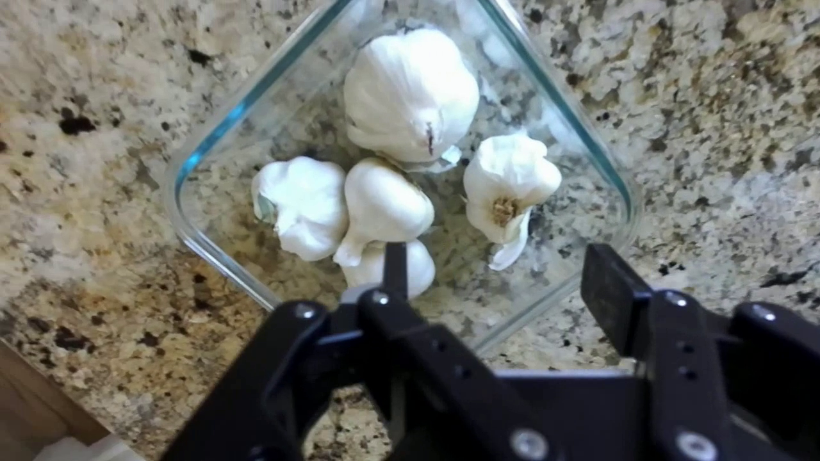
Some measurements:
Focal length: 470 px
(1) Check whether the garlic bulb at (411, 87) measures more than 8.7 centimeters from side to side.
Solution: Nope.
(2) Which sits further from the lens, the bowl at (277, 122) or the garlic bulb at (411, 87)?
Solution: bowl
